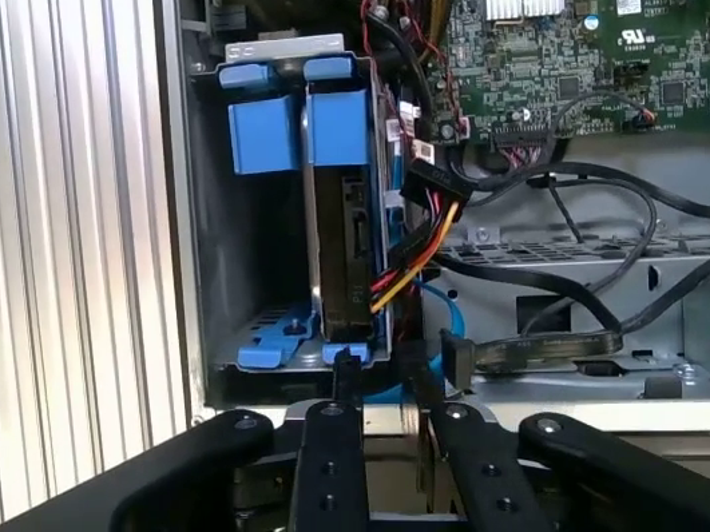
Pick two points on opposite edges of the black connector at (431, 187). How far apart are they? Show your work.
Physical size: about 2.3 cm
Opposite edges: (405, 175), (465, 203)
Size in the image = sqrt((465 - 405)^2 + (203 - 175)^2) = 66 px
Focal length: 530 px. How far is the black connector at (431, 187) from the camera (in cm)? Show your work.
Depth = focal length * physical size / size in the image = 530 * 2.3 / 66 = 18.5 cm
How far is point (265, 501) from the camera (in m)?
0.101
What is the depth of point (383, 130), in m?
0.219
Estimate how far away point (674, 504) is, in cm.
7.7
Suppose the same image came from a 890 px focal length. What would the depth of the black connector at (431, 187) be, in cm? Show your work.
Depth = focal length * physical size / size in the image = 890 * 2.3 / 66 = 31.0 cm
